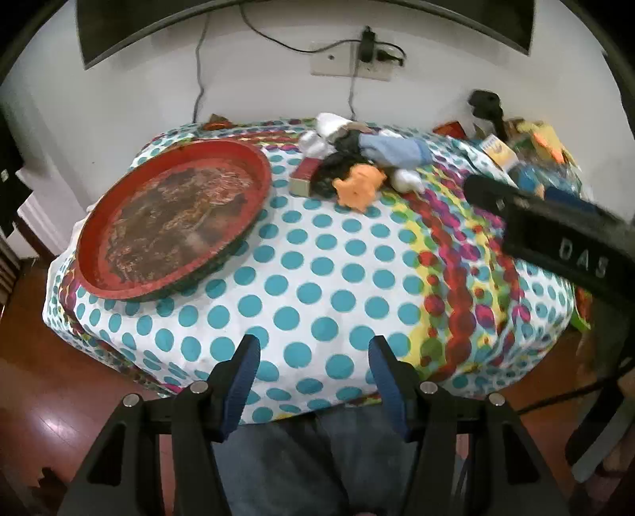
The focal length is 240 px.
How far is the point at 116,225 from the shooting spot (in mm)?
299

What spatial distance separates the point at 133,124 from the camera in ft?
1.419

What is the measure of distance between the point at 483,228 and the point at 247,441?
0.411 meters

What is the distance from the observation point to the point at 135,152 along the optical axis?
508 mm

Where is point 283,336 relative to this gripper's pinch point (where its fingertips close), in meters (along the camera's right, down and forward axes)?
(-0.026, 0.021, 0.081)

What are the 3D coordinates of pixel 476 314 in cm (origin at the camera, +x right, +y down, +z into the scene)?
(17.5, 4.3, 21.6)

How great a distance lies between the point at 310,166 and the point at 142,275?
0.857 ft

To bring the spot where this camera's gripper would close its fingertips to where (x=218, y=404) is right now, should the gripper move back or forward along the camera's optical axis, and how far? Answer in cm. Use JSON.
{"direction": "back", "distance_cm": 6.3}

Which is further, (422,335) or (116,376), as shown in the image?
(116,376)

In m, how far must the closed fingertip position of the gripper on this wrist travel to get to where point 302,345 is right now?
0.081

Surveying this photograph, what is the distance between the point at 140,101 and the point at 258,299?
62.2 centimetres

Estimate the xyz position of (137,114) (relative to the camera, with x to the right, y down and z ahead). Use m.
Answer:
(-0.466, -0.421, 0.410)

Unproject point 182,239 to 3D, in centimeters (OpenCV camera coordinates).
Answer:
(-16.6, -4.4, 27.6)

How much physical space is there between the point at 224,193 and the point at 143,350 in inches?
9.34

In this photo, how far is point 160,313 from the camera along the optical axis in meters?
0.219

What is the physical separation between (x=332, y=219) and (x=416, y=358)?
0.607ft

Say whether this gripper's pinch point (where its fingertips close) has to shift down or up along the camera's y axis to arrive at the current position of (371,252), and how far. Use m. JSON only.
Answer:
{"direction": "up", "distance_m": 0.058}

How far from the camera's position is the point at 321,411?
25.6cm

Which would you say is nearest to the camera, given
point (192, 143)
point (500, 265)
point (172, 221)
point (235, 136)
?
point (500, 265)

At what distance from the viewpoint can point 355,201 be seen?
284mm

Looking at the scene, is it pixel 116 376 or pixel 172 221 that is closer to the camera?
pixel 172 221

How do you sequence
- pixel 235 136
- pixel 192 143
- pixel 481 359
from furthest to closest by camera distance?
pixel 235 136
pixel 192 143
pixel 481 359

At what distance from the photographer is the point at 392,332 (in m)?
0.212

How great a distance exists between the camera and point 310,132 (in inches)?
12.34

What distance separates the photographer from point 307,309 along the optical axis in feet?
0.741

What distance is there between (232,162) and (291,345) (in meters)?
0.324

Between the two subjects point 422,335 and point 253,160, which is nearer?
point 422,335
